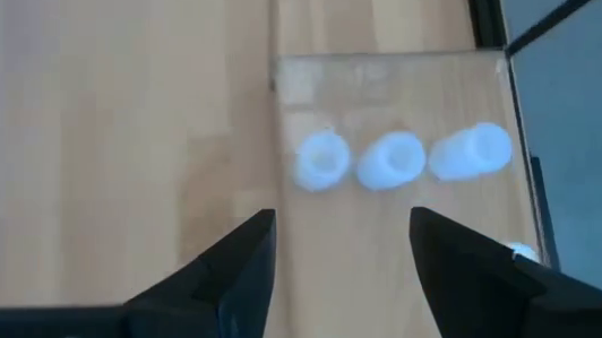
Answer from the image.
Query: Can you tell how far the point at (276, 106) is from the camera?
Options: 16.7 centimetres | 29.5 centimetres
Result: 29.5 centimetres
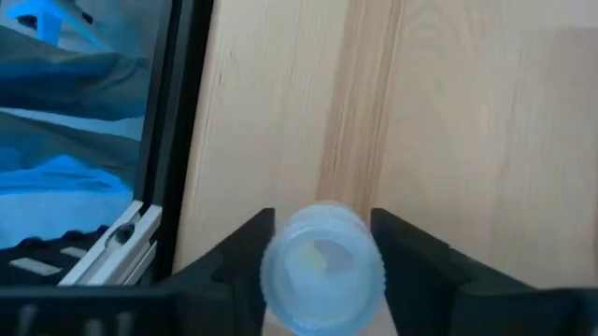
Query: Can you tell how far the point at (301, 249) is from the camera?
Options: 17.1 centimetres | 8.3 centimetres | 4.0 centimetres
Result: 8.3 centimetres
